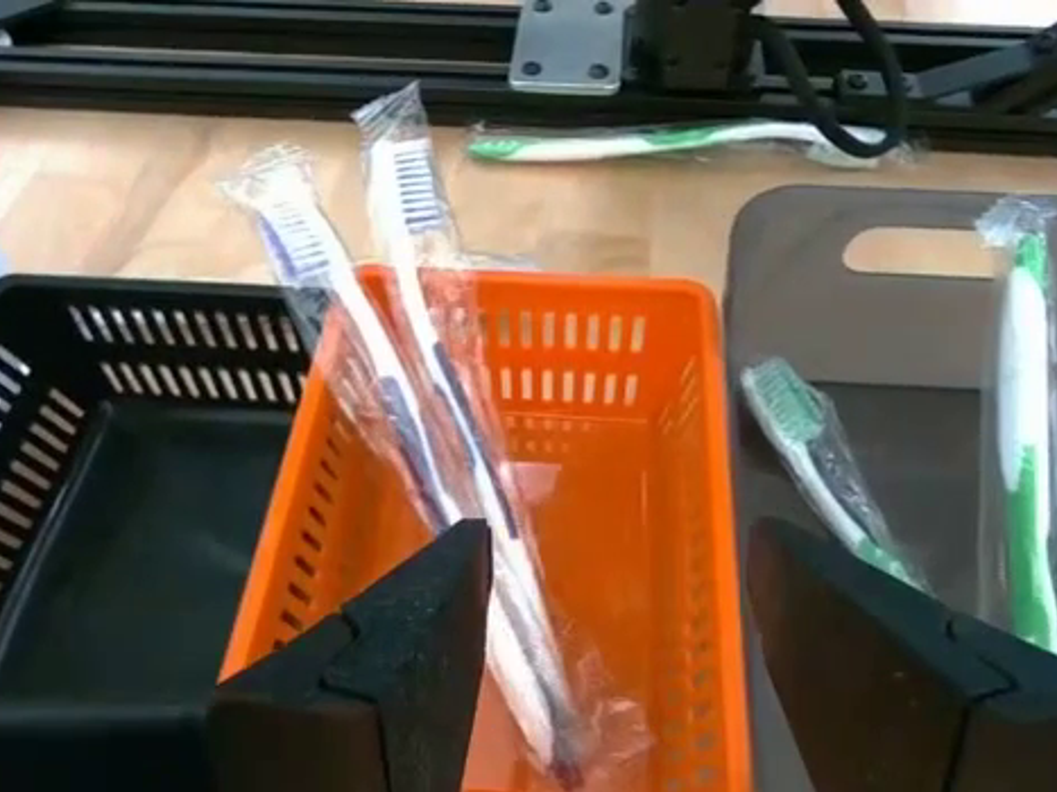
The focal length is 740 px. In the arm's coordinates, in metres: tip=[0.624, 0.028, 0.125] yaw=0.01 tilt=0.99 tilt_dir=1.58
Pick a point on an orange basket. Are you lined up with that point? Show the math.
Orange basket: at (603, 347)
Where the gripper would land if lowered vertically: (589, 712)
Gap right in the picture ≈ 0.008 m
Gap up in the picture ≈ 0.105 m
Picture right, in the arm's axes = (cos(yaw), sin(yaw)) = (cos(0.01), sin(0.01)) = (1.000, 0.010)
Picture up, in the arm's axes = (-sin(yaw), cos(yaw)) = (-0.010, 1.000)
Move = gap right × picture right + gap up × picture up = 0.008 × (1.000, 0.010) + 0.105 × (-0.010, 1.000) = (0.007, 0.105) m
Target = tip + move = (0.624, 0.028) + (0.007, 0.105) = (0.631, 0.133) m
Length of the move = √(0.007² + 0.105²) = 0.105 m
Lined up (within 0.02 m)? 0.105 ≥ 0.02, so no
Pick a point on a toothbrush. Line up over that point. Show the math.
Toothbrush: at (779, 397)
Where the gripper would land if lowered vertically: (589, 712)
Gap right in the picture ≈ 0.065 m
Gap up in the picture ≈ 0.094 m
Picture right, in the arm's axes = (cos(yaw), sin(yaw)) = (cos(0.01), sin(0.01)) = (1.000, 0.010)
Picture up, in the arm's axes = (-sin(yaw), cos(yaw)) = (-0.010, 1.000)
Move = gap right × picture right + gap up × picture up = 0.065 × (1.000, 0.010) + 0.094 × (-0.010, 1.000) = (0.064, 0.095) m
Target = tip + move = (0.624, 0.028) + (0.064, 0.095) = (0.688, 0.123) m
Length of the move = √(0.064² + 0.095²) = 0.115 m
Already lined up (within 0.02 m)? 0.115 ≥ 0.02, so no
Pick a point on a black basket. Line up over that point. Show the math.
Black basket: at (35, 553)
Where the gripper would land if lowered vertically: (589, 712)
Gap right in the picture ≈ -0.171 m
Gap up in the picture ≈ 0.052 m
Picture right, in the arm's axes = (cos(yaw), sin(yaw)) = (cos(0.01), sin(0.01)) = (1.000, 0.010)
Picture up, in the arm's axes = (-sin(yaw), cos(yaw)) = (-0.010, 1.000)
Move = gap right × picture right + gap up × picture up = -0.171 × (1.000, 0.010) + 0.052 × (-0.010, 1.000) = (-0.172, 0.050) m
Target = tip + move = (0.624, 0.028) + (-0.172, 0.050) = (0.452, 0.078) m
Length of the move = √((-0.172)² + 0.050²) = 0.179 m
Already lined up (within 0.02 m)? 0.179 ≥ 0.02, so no
